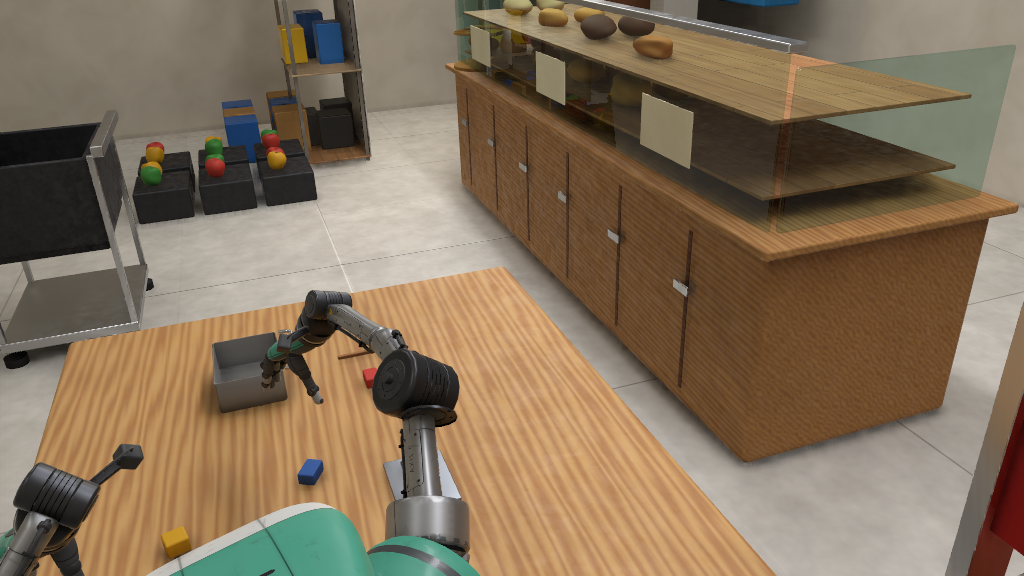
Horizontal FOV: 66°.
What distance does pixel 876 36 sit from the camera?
6020mm

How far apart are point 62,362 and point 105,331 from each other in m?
0.24

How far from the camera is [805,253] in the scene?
2.48 meters

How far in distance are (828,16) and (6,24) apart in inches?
274.30

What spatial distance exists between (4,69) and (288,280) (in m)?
4.42

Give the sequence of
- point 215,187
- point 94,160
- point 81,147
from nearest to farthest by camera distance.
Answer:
point 94,160 < point 81,147 < point 215,187

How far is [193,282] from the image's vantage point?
4.46 metres

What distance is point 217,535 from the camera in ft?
4.66

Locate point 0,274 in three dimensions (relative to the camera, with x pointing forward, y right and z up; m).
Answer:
(4.648, -3.036, 0.080)

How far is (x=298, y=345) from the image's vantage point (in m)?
1.39

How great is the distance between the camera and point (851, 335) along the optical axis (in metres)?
2.78

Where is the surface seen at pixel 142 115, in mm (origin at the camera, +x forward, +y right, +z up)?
(7394, -3489, 1629)

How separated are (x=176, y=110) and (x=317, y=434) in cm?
673.3

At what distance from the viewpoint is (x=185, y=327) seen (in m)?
2.15

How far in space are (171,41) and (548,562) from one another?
724.5 cm

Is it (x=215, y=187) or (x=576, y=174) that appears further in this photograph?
(x=215, y=187)

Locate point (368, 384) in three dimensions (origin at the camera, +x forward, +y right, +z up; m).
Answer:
(1.835, -0.336, -0.226)

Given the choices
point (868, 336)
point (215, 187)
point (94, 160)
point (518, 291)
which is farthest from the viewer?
point (215, 187)

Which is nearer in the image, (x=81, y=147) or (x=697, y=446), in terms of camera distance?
(x=697, y=446)

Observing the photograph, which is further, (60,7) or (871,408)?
(60,7)

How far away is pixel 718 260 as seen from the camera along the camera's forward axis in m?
2.77

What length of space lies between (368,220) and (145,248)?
4.603 ft

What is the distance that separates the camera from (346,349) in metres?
2.01
